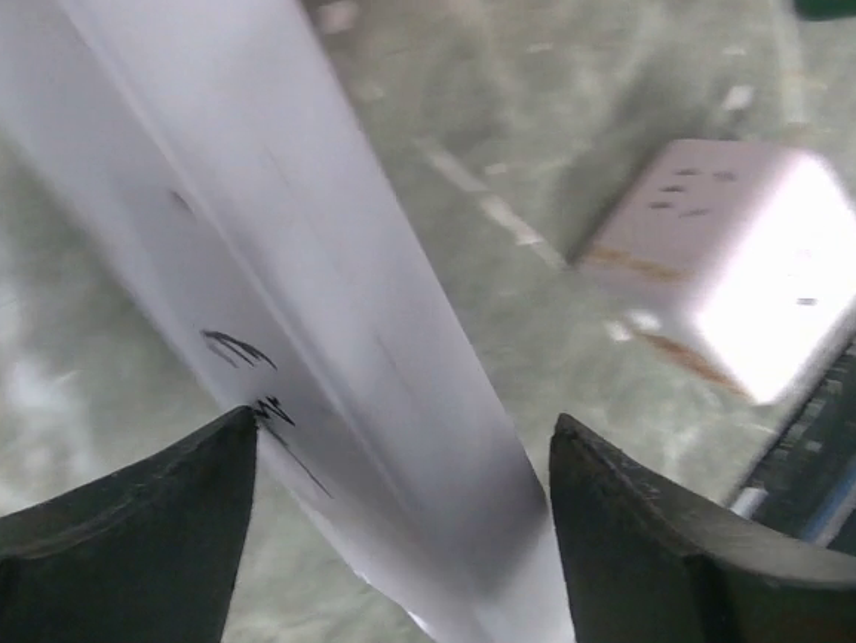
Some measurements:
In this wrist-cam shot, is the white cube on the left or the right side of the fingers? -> right
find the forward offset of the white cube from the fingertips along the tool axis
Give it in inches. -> 1.7
